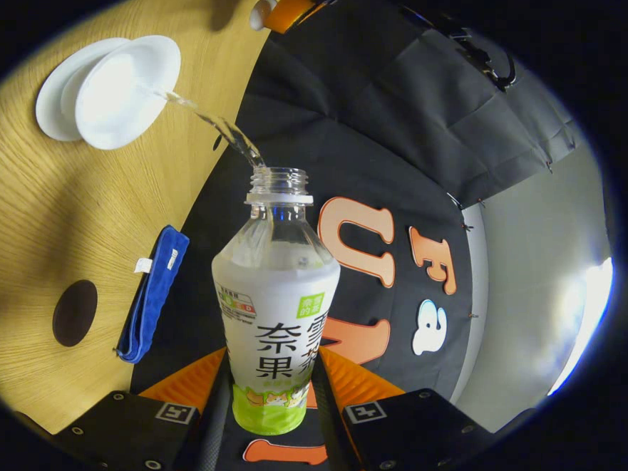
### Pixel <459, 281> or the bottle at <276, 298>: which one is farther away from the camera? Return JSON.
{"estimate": "pixel <459, 281>"}

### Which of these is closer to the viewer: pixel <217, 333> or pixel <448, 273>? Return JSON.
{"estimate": "pixel <217, 333>"}

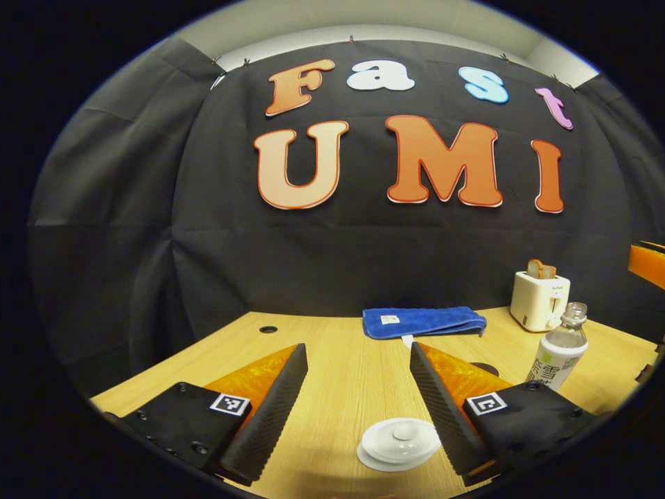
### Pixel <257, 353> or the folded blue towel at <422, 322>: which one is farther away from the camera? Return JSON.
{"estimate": "folded blue towel at <422, 322>"}

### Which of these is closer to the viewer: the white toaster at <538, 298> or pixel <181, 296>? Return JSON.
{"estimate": "white toaster at <538, 298>"}

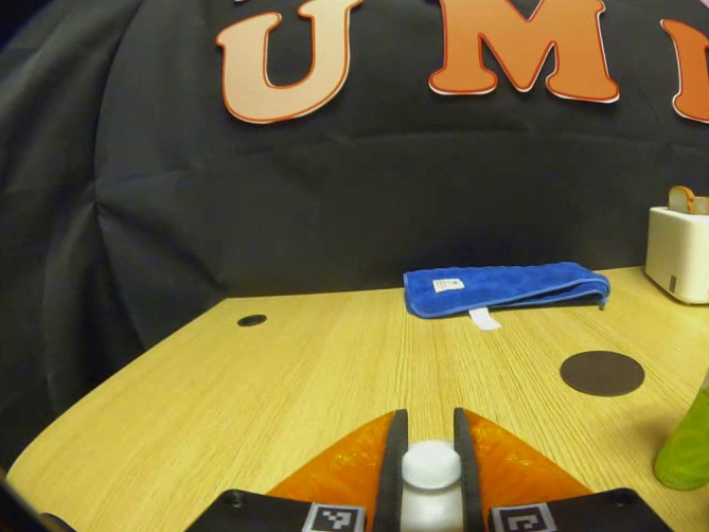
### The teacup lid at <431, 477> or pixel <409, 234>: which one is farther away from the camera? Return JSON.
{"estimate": "pixel <409, 234>"}

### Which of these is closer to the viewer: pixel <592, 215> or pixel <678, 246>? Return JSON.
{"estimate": "pixel <678, 246>"}

